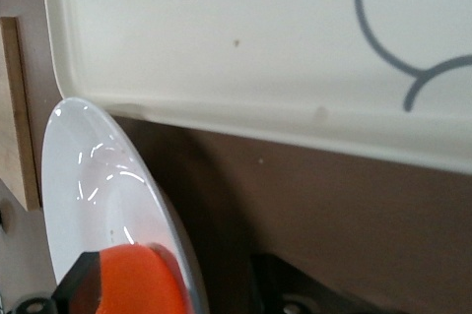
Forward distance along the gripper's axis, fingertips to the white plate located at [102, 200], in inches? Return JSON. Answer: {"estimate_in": 4}
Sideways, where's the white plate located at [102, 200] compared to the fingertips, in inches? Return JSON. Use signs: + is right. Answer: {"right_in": -2}
